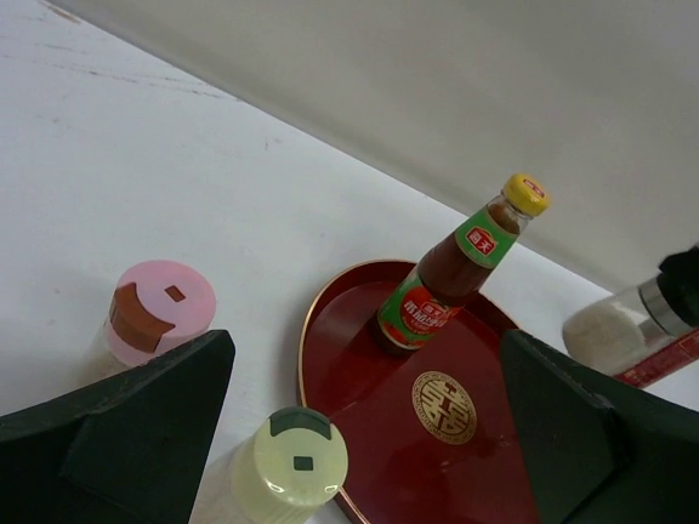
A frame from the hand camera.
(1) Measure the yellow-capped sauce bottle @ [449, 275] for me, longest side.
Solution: ~188 millimeters
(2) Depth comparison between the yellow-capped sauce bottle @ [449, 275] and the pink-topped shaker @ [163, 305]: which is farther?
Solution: the yellow-capped sauce bottle
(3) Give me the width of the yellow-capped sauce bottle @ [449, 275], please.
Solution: ~45 millimeters
